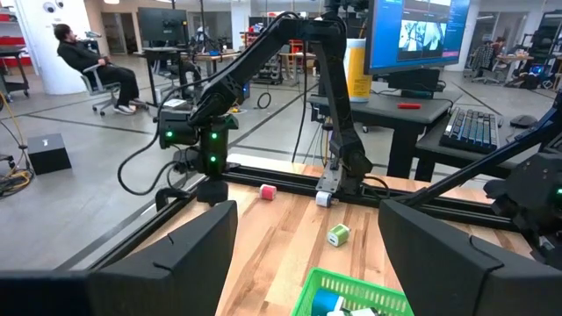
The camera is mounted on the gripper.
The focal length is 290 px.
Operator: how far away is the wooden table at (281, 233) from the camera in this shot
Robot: 23.1 in
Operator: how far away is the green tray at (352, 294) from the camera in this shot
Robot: 15.9 in
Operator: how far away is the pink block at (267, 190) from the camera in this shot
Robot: 27.3 in
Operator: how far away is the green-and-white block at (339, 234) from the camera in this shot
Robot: 21.4 in
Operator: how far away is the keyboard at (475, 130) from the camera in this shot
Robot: 36.0 in
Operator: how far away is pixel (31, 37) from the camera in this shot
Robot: 183.3 in
